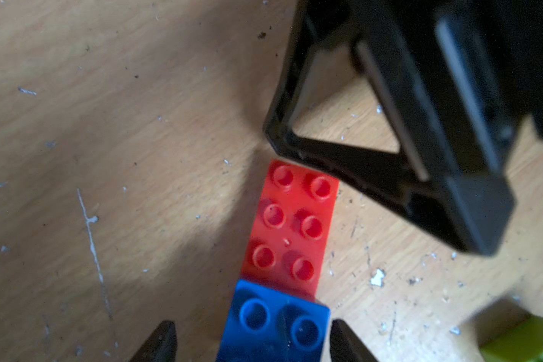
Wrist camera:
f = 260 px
Q: How far in the gripper's pointing direction does the long red brick @ (292,225) lie beyond the fingertips? Answer in a sentence.
A: Projected onto the approach axis, the distance from the fingertips to the long red brick @ (292,225) comes to 26 millimeters.
Q: Does the long red brick @ (292,225) lie left or right of the jaws? Answer in a sentence.
A: Compared with the jaws, the long red brick @ (292,225) is off to the right.
Q: Work out how far left or right the blue square brick @ (269,347) is from the claw. Answer in a sentence.
A: With respect to the gripper tips, the lateral displacement of the blue square brick @ (269,347) is 8 millimeters right.
